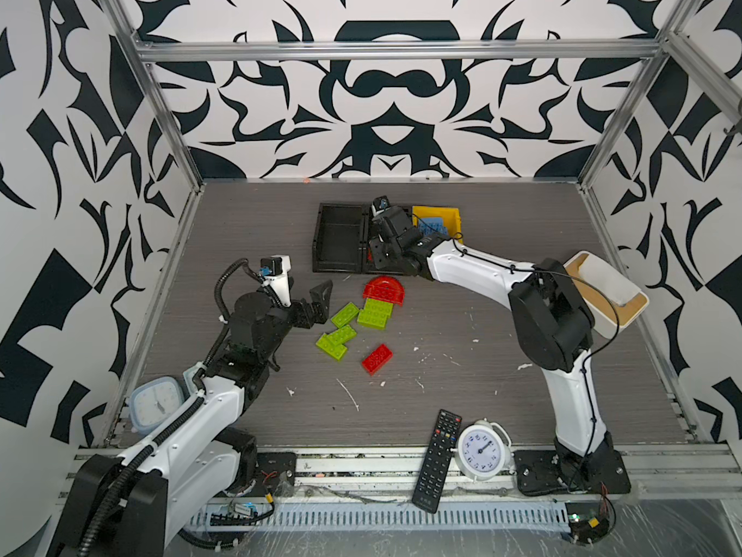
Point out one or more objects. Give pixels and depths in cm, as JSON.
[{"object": "green L-shaped lego", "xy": [334, 343], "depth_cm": 89.2}, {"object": "green small lego brick", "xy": [347, 313], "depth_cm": 96.1}, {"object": "blue square clock", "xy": [151, 401], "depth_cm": 80.9}, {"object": "white alarm clock", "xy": [483, 451], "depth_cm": 75.9}, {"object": "black remote control", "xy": [445, 432], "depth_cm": 79.2}, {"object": "white cable duct", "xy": [276, 516], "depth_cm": 71.6}]
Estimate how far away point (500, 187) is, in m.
1.26
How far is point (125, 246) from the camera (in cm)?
94.5
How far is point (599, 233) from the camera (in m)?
1.18
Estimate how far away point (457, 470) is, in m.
0.77
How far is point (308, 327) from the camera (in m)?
0.76
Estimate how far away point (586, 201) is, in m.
1.26
